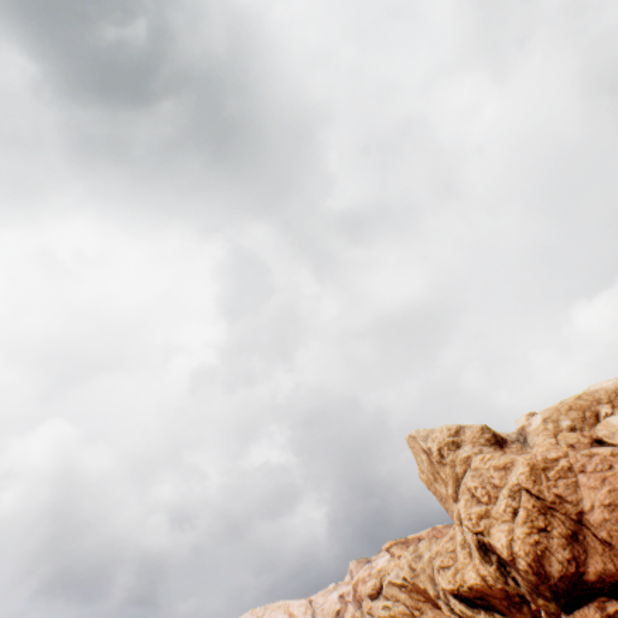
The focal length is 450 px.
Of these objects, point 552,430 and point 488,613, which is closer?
point 552,430

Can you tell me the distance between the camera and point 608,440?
174ft

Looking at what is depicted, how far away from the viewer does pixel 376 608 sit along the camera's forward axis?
83.8 meters

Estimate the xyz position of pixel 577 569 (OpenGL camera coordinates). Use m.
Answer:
(25.28, -24.24, -45.05)

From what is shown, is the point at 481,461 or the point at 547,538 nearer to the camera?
the point at 547,538

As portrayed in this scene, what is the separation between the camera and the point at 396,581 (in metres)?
80.7

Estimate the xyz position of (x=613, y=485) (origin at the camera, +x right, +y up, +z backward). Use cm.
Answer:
(2971, -1704, -4618)

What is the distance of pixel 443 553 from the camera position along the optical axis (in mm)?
72711

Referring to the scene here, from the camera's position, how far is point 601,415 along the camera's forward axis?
5968cm

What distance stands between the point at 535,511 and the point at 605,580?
739 centimetres

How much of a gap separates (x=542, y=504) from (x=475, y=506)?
7316 millimetres

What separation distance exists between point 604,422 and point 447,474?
20.1 m

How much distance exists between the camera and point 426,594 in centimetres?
7726

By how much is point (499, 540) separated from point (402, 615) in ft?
138

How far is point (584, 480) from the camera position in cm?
4779

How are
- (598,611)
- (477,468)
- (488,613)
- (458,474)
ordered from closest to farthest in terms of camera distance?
1. (598,611)
2. (477,468)
3. (458,474)
4. (488,613)

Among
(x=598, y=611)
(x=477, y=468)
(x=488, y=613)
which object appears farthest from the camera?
(x=488, y=613)

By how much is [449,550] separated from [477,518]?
961 inches

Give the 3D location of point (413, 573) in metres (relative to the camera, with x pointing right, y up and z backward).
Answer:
(16.88, -42.21, -76.76)

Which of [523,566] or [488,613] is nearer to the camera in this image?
[523,566]

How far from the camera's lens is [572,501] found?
1844 inches

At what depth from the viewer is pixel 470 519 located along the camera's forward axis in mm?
52231

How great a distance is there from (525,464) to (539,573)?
9711mm
